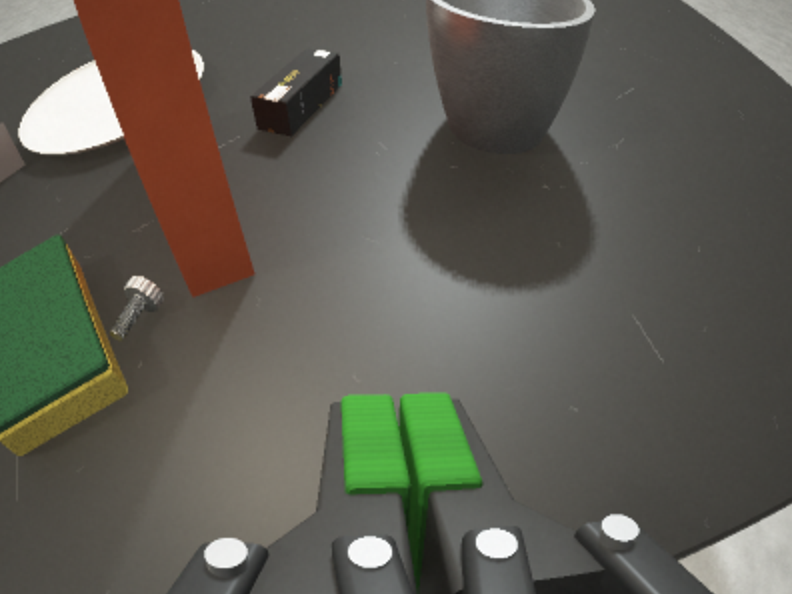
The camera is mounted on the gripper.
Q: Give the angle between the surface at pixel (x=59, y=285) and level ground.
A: ~0 deg
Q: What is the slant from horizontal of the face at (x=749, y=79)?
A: ~0 deg
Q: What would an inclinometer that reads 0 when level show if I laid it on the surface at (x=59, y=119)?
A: ~1 deg
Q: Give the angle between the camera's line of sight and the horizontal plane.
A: ~52 deg
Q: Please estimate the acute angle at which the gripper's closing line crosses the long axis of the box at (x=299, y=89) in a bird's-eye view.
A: ~62 deg
